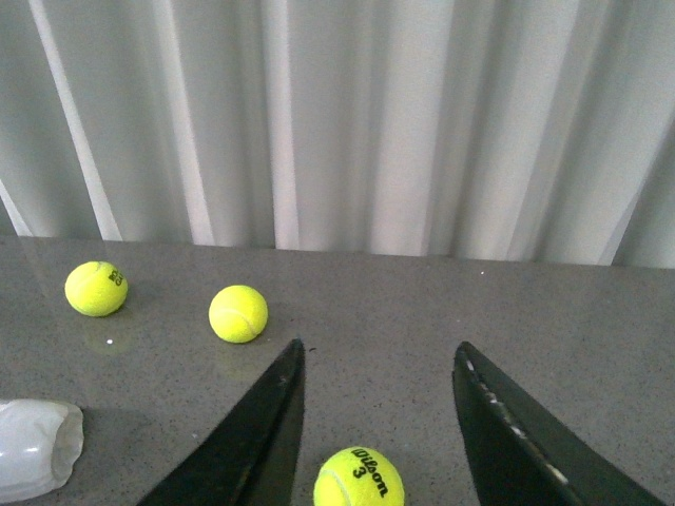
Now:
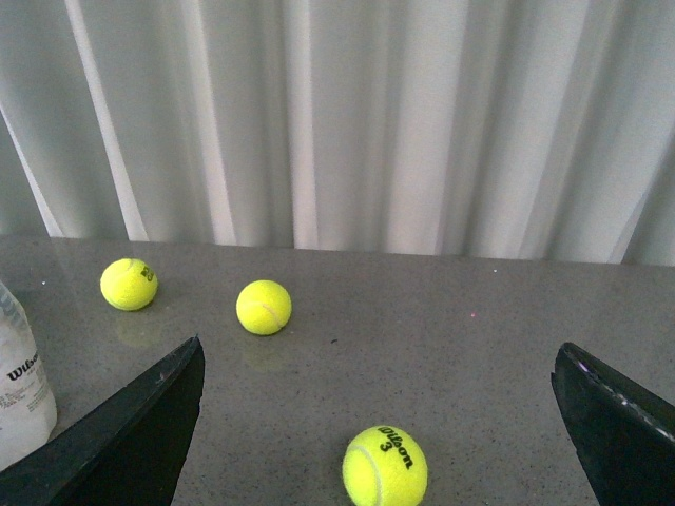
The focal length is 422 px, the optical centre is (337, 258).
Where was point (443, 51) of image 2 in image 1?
[429, 43]
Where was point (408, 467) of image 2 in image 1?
[383, 495]
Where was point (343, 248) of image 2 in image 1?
[325, 248]
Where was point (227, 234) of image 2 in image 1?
[205, 233]
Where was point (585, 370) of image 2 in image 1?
on the gripper
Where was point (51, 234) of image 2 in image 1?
[19, 233]
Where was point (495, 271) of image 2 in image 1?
[482, 273]
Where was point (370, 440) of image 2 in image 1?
[343, 464]
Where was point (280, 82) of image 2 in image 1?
[257, 75]
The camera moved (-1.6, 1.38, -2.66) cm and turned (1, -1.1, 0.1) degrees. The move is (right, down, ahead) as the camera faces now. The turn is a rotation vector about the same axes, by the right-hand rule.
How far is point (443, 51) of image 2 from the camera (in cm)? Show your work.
In image 1: (429, 43)
Lens distortion: small
Corrected for the turn = (429, 43) rotated by (-1, 1.1, -0.1) degrees = (436, 51)
Shift in x = 436 - 443 = -7 px, too small to triangulate
Estimated depth: about 55.4 cm
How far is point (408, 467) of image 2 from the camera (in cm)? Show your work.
In image 1: (383, 495)
Lens distortion: small
Corrected for the turn = (383, 495) rotated by (-1, 1.1, -0.1) degrees = (392, 505)
Shift in y = 505 - 467 = 38 px
Pixels from centre = 505 - 258 = 247 px
Depth = (focal length * move down - pixels from centre * move ahead) / shift = (422 * 1.38 - 247 * (-2.66)) / 38 = (582.36 - (-657.02)) / 38 = 1239.38 / 38 = 32.6 cm
